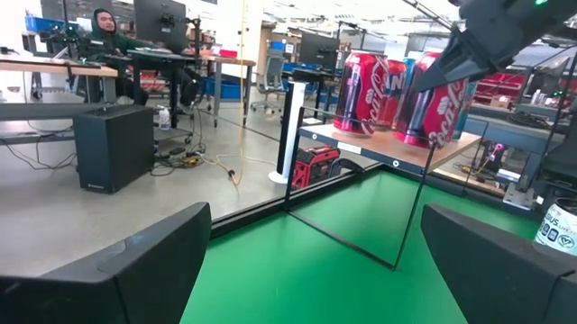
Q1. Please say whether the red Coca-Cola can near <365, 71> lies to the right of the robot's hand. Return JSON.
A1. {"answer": true}

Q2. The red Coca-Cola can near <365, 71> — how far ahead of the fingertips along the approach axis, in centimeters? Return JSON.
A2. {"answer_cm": 33.5}

